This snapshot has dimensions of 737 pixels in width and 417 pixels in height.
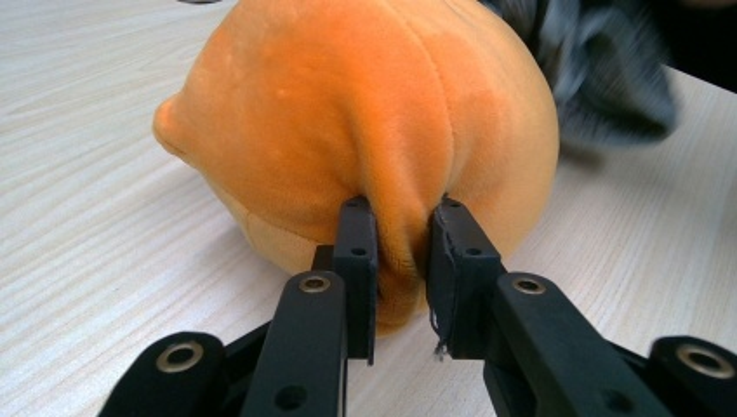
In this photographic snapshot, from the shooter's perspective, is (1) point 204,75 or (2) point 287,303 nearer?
(2) point 287,303

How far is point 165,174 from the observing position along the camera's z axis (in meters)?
0.19

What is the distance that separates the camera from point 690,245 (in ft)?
0.65

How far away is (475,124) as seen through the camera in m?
0.10

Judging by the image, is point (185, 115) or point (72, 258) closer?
point (185, 115)

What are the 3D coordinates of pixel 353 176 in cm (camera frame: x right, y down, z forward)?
(-0.4, -0.8, 9.5)

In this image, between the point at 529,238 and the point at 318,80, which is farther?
the point at 529,238

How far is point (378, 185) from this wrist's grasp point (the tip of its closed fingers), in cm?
2.8

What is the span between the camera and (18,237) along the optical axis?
0.521 feet

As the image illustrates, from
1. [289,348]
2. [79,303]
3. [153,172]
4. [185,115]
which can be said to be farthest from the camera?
[153,172]

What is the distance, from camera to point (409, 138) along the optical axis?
8.8cm

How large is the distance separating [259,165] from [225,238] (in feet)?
0.28

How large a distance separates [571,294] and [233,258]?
0.500 feet

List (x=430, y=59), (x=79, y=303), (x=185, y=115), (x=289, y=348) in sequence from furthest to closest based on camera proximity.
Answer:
(x=79, y=303), (x=185, y=115), (x=430, y=59), (x=289, y=348)

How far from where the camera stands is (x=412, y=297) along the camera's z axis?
10.0 cm

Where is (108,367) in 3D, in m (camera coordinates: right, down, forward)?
(-0.091, 0.056, 0.131)

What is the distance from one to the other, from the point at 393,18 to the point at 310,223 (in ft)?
0.18

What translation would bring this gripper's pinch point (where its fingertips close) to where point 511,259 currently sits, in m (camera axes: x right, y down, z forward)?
(0.059, 0.017, 0.067)

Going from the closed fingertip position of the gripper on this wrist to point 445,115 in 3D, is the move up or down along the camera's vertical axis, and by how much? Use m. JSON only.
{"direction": "up", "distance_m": 0.029}

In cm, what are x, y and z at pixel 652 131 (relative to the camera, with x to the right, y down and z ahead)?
(15.3, -4.2, 20.1)

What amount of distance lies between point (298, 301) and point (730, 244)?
0.822ft

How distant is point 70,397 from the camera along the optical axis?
0.12 m

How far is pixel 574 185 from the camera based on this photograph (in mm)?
220

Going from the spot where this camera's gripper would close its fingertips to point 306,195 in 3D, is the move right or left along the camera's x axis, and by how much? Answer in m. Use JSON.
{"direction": "left", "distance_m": 0.026}

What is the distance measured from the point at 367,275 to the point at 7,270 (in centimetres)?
16.1

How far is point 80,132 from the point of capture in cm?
20.2
